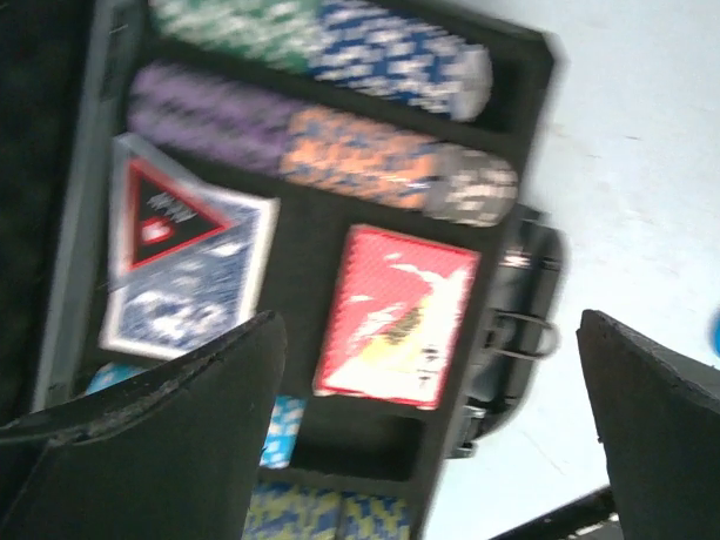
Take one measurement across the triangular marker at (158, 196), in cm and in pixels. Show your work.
Physical span: about 4.5 cm
Edges: (142, 158), (181, 249)
Apparent span = sqrt((181 - 142)^2 + (249 - 158)^2) = 99 px
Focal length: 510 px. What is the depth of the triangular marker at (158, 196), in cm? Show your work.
Distance from the camera = focal length * physical span / apparent span = 510 * 4.5 / 99 = 23.2 cm
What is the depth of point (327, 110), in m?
0.246
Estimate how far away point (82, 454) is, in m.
0.064
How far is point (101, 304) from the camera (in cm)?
25.0
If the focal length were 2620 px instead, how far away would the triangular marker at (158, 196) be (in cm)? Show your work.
Distance from the camera = focal length * physical span / apparent span = 2620 * 4.5 / 99 = 119.1 cm
